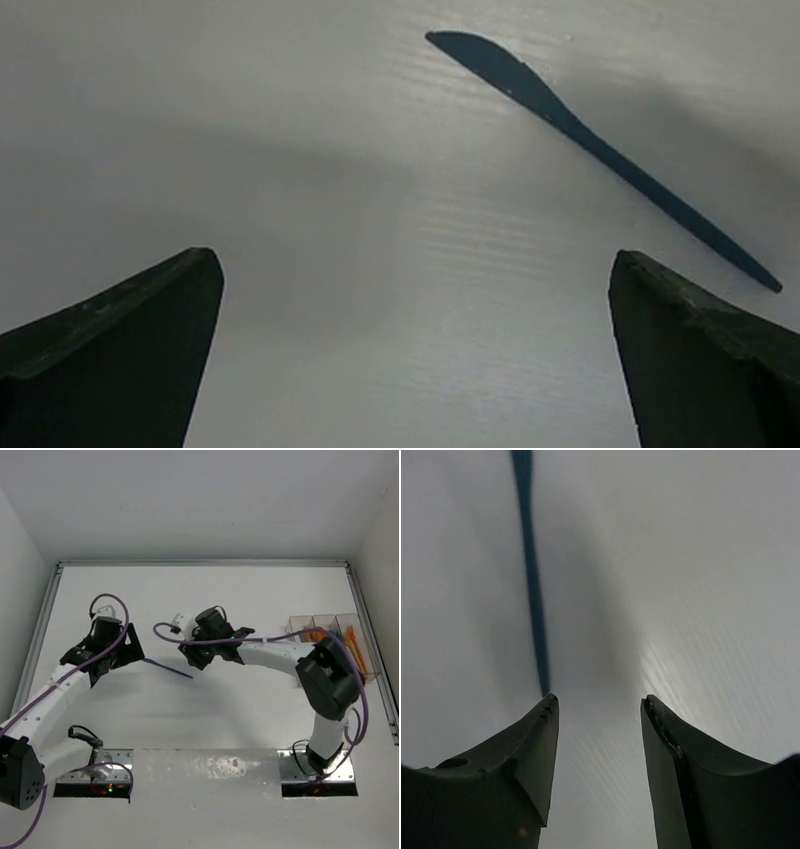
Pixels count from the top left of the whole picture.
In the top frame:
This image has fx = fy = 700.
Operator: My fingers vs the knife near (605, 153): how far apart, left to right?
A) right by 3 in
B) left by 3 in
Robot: A)
